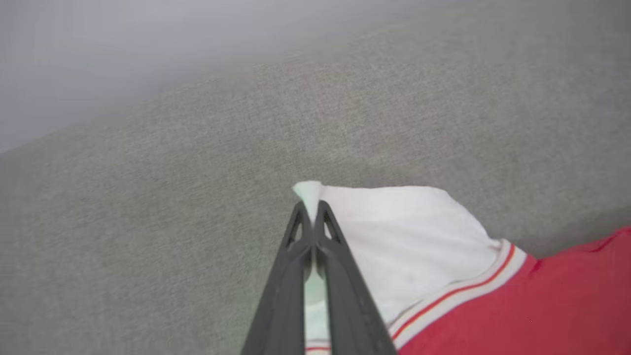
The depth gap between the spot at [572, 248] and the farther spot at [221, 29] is 9.9 cm.
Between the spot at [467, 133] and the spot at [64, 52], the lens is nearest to the spot at [467, 133].
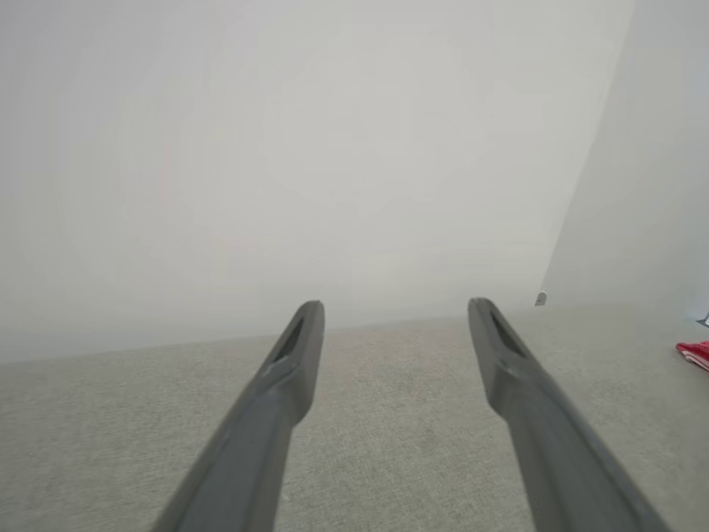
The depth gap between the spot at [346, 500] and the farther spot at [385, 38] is 17.6 cm.
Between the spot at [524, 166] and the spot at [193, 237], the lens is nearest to the spot at [193, 237].
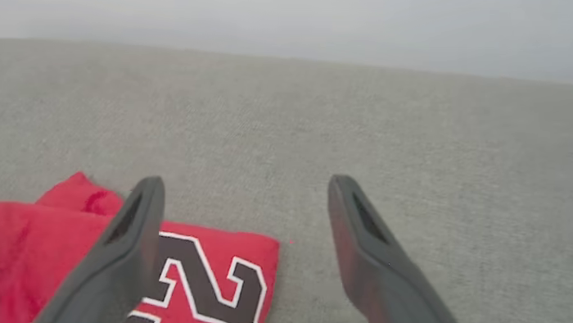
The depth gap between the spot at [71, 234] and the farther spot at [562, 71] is 29.1 cm.
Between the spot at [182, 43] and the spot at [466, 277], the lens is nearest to the spot at [466, 277].
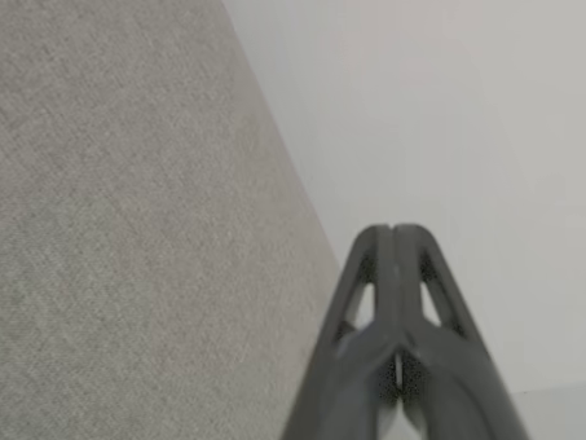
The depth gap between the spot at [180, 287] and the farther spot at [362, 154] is 37.5 cm.
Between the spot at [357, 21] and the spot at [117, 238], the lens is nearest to the spot at [117, 238].
